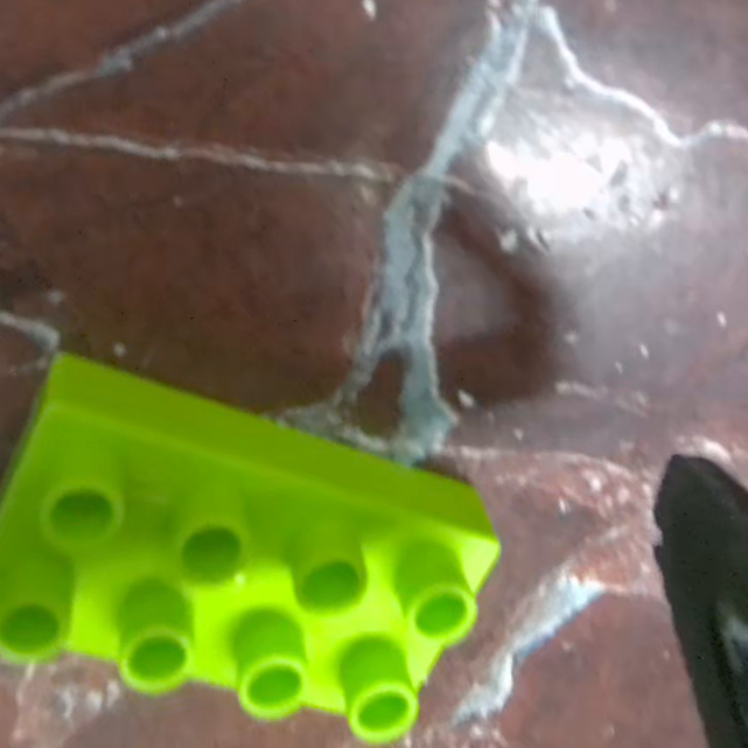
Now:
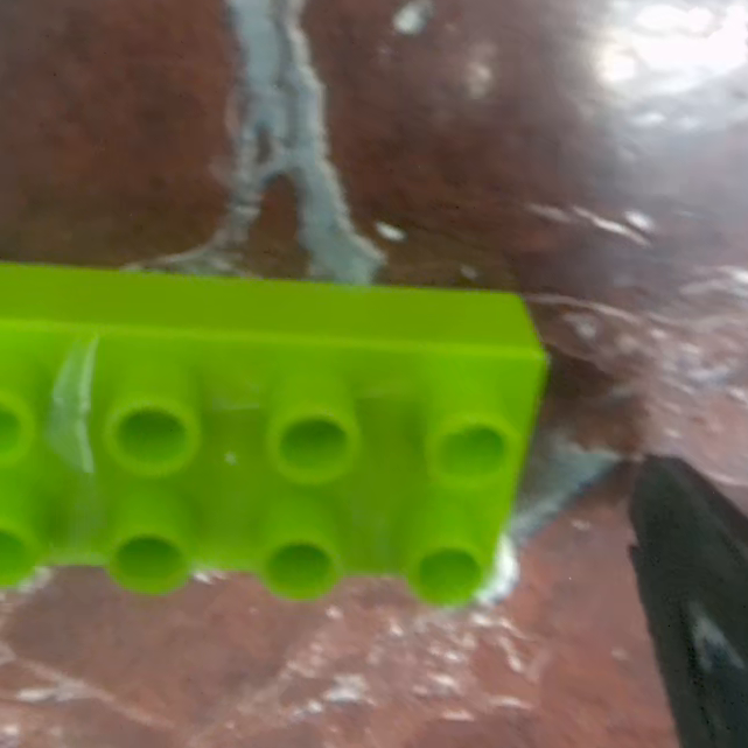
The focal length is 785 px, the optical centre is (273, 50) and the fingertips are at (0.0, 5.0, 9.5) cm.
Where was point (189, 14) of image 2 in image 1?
[352, 223]
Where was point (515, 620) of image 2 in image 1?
[503, 730]
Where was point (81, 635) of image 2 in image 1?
out of view
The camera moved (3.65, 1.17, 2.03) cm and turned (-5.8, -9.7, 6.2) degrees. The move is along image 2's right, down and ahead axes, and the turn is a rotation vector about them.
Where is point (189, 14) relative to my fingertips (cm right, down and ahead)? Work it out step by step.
In image 1: (352, 223)
Lens distortion: small
Corrected for the turn = (352, 223) rotated by (5.8, 9.7, -6.2) degrees = (502, 129)
Parallax in x = 502 - 189 = 313 px
Pixels from centre = 502 - 273 = 229 px
Depth = (focal length * move right - pixels from centre * move ahead) / parallax = (785 * 3.65 - 229 * 2.03) / 313 = (2865.25 - 464.87) / 313 = 2400.38 / 313 = 7.7 cm
Right of the camera = (x - centre x) * depth / focal length = (189 - 273) * 7.7 / 785 = -0.8 cm
Down from the camera = (y - centre y) * depth / focal length = (14 - 50) * 7.7 / 785 = -0.4 cm
From the fingertips = (right, down, depth) - fingertips = (-0.8, -0.4, 7.7) - (0.0, 5.0, 9.5) = (-0.8, -5.4, -1.8) cm
Between the fingers? no
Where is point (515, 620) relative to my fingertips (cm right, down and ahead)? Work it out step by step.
In image 1: (503, 730)
Lens distortion: small
Corrected for the turn = (503, 730) rotated by (5.8, 9.7, -6.2) degrees = (701, 609)
Parallax in x = 701 - 515 = 186 px
Pixels from centre = 701 - 273 = 428 px
Depth = (focal length * move right - pixels from centre * move ahead) / parallax = (785 * 3.65 - 428 * 2.03) / 186 = (2865.25 - 868.84) / 186 = 1996.41 / 186 = 10.7 cm
Right of the camera ≈ 3.3 cm
Down from the camera ≈ 7.3 cm
From the fingertips = (right, down, depth) - fingertips = (3.3, 7.3, 10.7) - (0.0, 5.0, 9.5) = (3.3, 2.3, 1.2) cm
Between the fingers? no
